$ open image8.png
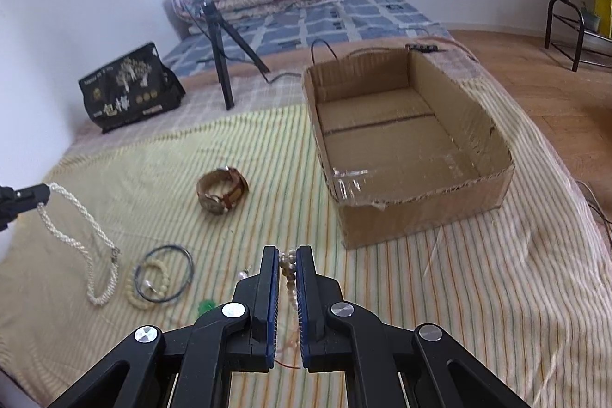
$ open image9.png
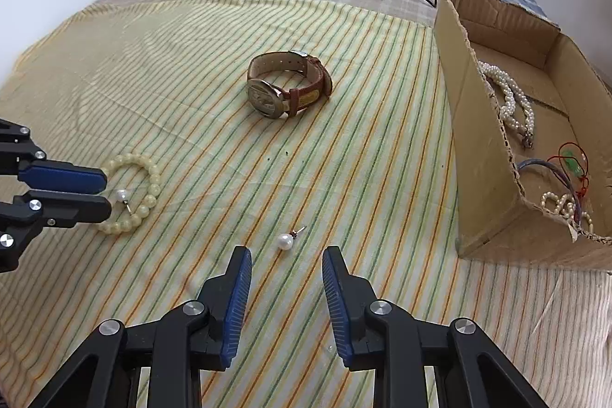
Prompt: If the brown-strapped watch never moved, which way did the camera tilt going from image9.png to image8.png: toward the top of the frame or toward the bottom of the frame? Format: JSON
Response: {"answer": "toward the top of the frame"}

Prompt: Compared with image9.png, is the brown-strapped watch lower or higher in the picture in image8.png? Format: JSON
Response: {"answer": "lower"}

